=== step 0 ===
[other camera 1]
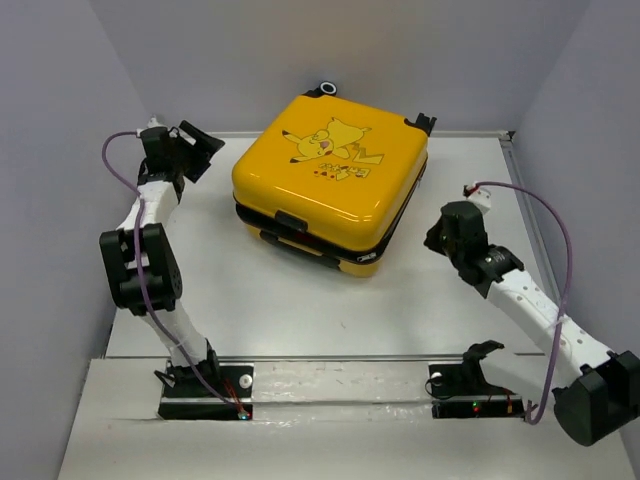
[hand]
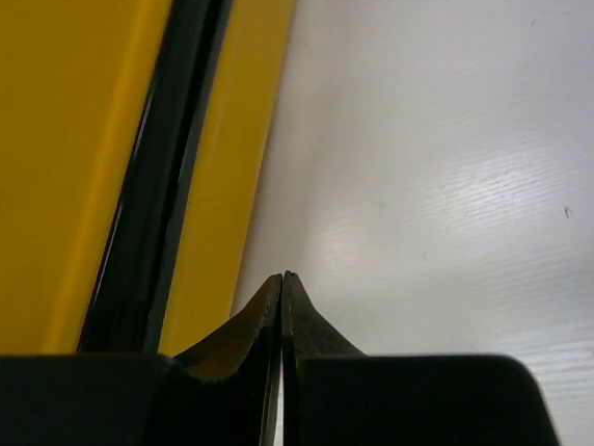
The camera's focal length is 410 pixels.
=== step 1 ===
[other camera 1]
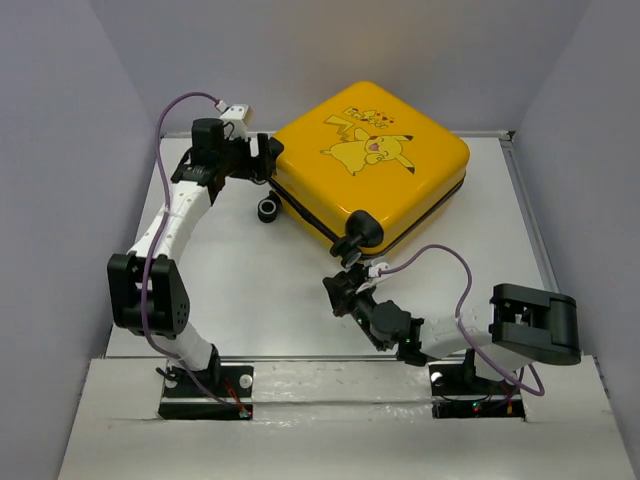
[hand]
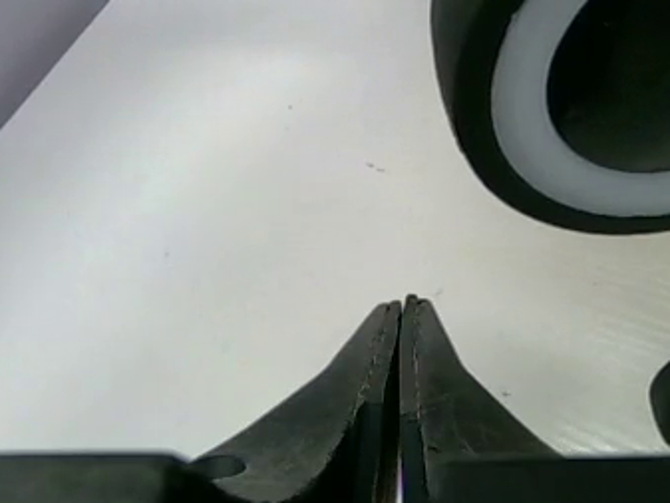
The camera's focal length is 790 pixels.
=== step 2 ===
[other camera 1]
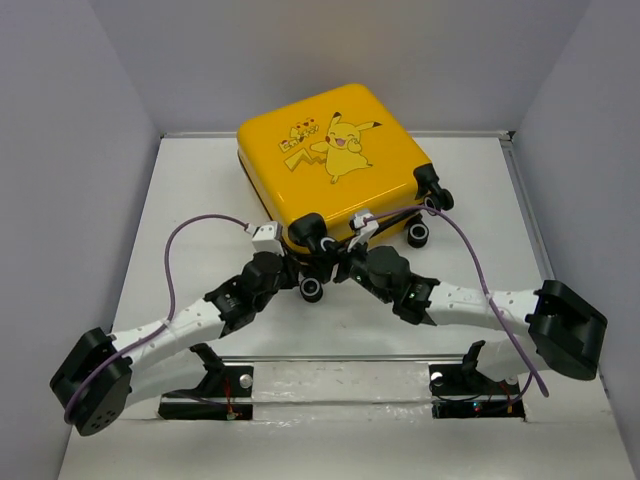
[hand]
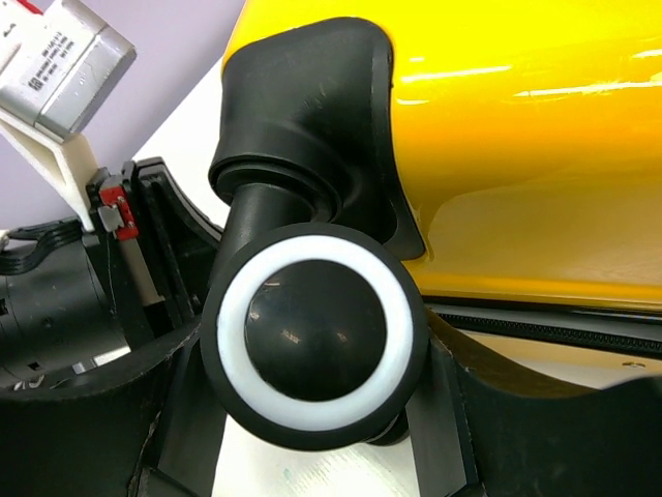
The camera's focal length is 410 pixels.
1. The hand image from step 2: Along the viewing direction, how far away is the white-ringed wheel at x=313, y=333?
The white-ringed wheel at x=313, y=333 sits about 9.7 cm away.
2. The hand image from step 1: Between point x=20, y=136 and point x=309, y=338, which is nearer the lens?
Going with point x=309, y=338.
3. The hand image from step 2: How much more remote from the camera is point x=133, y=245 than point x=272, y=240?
About 6.6 cm.
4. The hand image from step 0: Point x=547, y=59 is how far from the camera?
It's about 27.4 cm away.
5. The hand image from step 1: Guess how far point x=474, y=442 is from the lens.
Close to 8.2 cm.
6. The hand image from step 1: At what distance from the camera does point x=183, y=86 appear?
51.4 cm, roughly.
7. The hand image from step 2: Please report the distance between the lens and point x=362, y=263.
About 10.7 cm.
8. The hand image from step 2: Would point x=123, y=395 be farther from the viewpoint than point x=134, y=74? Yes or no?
No
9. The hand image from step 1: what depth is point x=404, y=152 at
Around 36.8 cm.
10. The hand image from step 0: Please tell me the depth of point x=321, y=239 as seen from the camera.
I'd estimate 31.1 cm.
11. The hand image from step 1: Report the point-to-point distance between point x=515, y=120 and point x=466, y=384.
Best guess: 3.5 cm.
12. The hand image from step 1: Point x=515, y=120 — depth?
Close to 9.9 cm.
